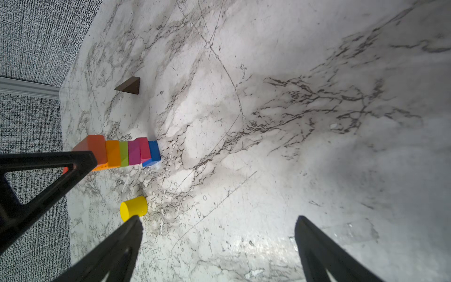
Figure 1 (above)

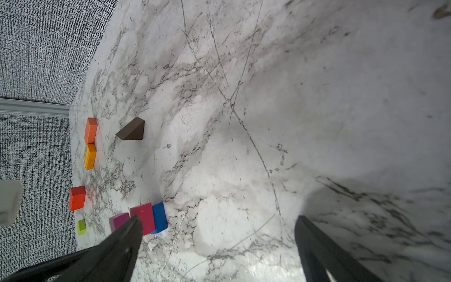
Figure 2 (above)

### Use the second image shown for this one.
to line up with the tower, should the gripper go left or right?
Left.

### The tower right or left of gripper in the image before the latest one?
Left.

